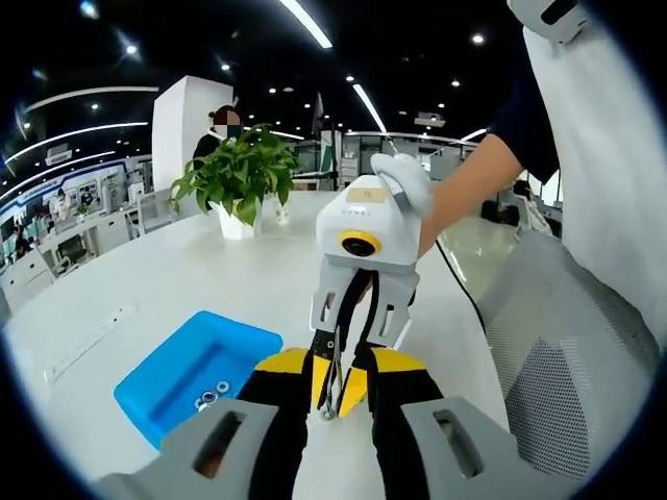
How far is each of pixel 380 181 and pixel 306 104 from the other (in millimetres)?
5107

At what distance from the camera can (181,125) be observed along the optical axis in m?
2.041

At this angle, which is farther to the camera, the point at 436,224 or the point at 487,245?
the point at 487,245

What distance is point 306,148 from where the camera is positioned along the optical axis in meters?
5.319

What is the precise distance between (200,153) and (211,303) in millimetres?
1355

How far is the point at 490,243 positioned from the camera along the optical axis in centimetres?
312.9

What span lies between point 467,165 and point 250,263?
46.2 centimetres

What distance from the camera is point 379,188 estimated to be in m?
0.138

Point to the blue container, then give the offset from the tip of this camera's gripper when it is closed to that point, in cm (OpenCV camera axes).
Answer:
(235, 349), offset (-12.8, 6.2, 11.2)

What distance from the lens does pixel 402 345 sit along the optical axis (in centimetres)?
25.4

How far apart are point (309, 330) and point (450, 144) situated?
6268mm

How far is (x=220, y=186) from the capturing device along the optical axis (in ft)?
1.599

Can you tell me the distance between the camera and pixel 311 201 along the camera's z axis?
1265mm

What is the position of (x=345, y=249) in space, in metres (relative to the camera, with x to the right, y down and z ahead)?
(0.005, -0.001, 0.152)

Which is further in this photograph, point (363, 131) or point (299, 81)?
point (363, 131)

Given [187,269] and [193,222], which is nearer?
[187,269]

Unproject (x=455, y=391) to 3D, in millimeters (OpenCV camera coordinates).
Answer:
(127, 151, 176)

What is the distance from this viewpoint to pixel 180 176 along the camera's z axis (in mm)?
2305
